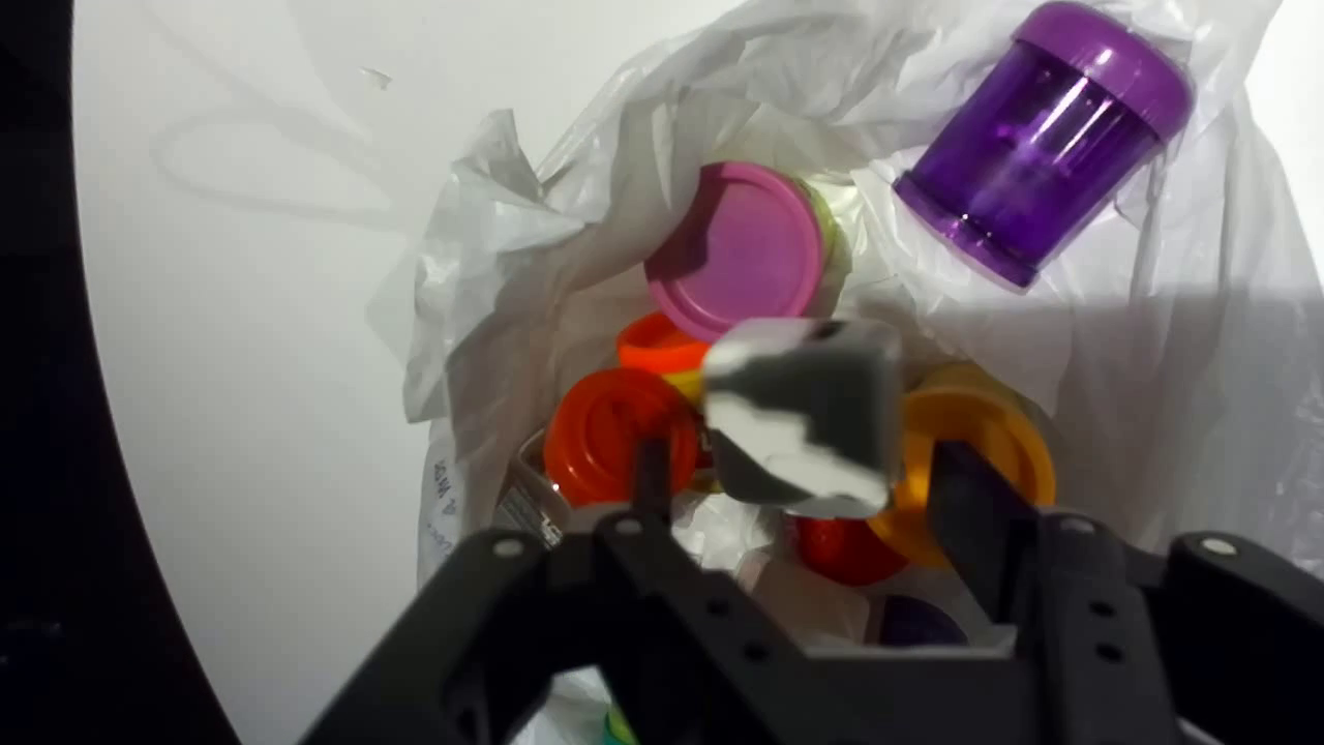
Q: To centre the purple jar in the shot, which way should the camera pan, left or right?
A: Right.
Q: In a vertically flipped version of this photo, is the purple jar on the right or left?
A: Right.
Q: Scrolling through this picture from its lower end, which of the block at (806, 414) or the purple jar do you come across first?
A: The block.
